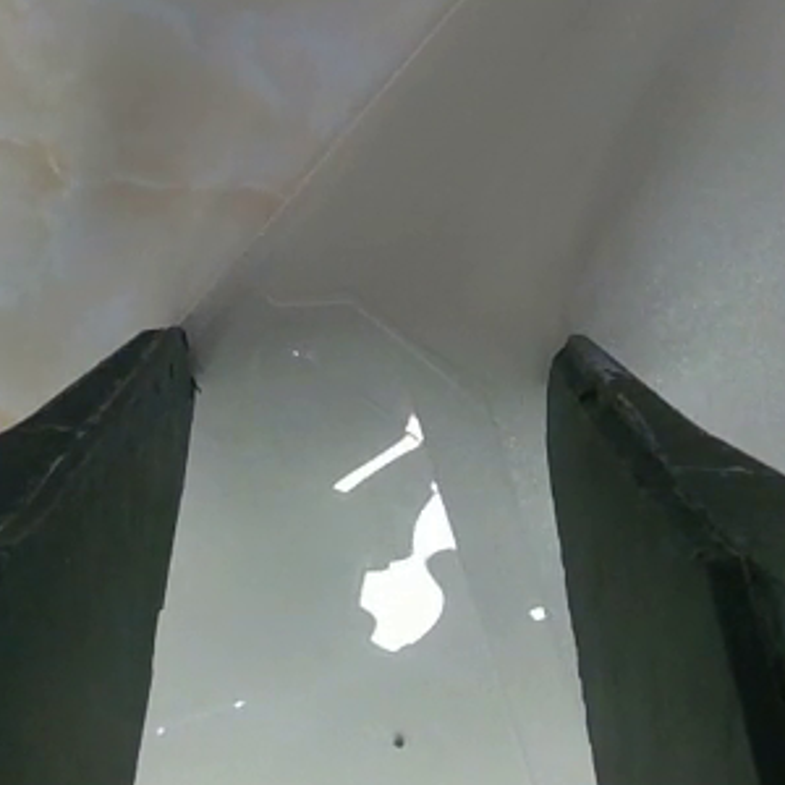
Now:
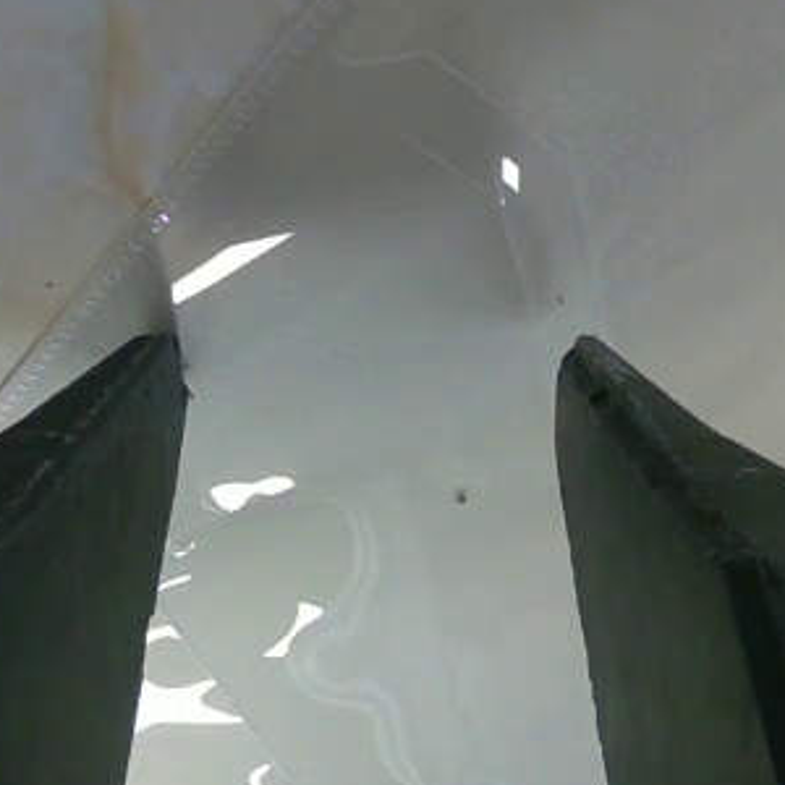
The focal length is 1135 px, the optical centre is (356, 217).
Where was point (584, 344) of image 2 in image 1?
on the gripper
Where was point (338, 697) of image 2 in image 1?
out of view
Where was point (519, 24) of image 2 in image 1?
[263, 212]
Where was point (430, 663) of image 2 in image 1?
out of view
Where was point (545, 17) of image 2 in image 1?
[287, 202]
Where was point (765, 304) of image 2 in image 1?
hidden
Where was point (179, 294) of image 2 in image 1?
hidden
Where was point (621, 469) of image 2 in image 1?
on the gripper
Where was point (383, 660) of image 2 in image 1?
out of view
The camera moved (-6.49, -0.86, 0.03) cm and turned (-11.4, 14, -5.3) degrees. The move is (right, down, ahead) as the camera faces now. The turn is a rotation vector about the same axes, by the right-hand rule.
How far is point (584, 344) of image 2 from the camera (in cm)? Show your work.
Same point in image 1: it moves with the camera, so can't triangulate
Estimated depth ≈ 14.0 cm
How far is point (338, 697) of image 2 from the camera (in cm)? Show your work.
Same point in image 1: out of view, so can't triangulate
Estimated depth ≈ 19.7 cm
